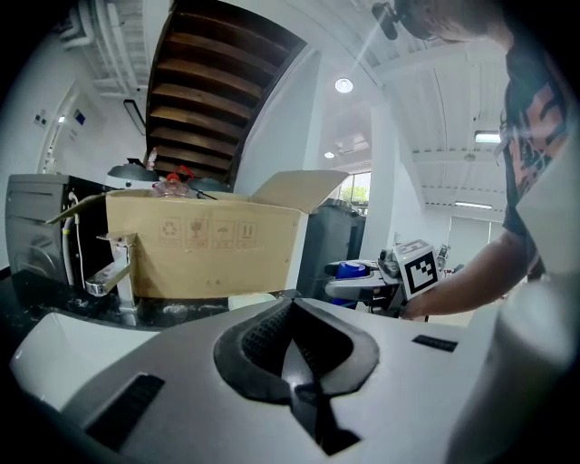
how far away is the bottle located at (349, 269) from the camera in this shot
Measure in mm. 224 mm from the camera.
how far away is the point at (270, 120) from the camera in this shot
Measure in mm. 1264 mm from the camera.
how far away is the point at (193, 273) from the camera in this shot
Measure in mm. 296 mm from the camera.
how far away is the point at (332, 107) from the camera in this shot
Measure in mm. 1939 mm from the camera.
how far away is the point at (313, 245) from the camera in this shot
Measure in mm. 953 mm from the camera.
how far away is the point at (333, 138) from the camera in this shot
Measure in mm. 2719 mm from the camera.
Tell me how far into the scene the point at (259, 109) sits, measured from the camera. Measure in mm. Somewhere near 1227 mm.
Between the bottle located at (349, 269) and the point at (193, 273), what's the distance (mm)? Straight line: 358 mm.
